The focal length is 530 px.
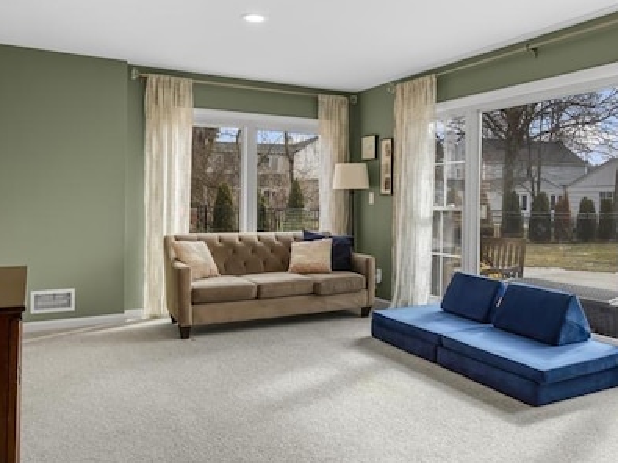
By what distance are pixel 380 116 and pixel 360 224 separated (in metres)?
1.34

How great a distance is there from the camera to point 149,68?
5.29 meters

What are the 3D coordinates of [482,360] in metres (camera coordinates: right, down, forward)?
(1.13, 0.83, 3.47)

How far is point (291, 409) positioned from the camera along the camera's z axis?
3.11 metres

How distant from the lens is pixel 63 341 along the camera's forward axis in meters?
4.42

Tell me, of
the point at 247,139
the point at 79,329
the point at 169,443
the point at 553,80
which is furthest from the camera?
the point at 247,139

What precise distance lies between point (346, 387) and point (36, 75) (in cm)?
379

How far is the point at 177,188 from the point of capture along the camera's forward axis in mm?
5415

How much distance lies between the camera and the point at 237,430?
282 centimetres

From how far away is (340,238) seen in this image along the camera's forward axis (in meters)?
5.59

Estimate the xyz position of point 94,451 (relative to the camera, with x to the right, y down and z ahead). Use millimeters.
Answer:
(-1034, 1056, 2594)

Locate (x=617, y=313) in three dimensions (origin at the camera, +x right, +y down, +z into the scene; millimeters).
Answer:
(2231, 589, 3843)

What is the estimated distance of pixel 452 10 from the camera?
142 inches

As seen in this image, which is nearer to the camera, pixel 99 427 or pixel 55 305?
pixel 99 427

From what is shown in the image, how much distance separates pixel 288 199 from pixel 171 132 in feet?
5.35

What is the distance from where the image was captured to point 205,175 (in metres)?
5.78

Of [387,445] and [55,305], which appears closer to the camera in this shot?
[387,445]

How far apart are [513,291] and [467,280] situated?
510 millimetres

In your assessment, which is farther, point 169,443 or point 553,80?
point 553,80

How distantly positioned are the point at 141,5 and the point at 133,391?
256cm

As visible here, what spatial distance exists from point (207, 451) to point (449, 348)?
1891 mm

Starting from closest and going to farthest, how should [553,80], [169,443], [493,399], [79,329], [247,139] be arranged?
[169,443] → [493,399] → [553,80] → [79,329] → [247,139]

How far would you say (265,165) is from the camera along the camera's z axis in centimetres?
612
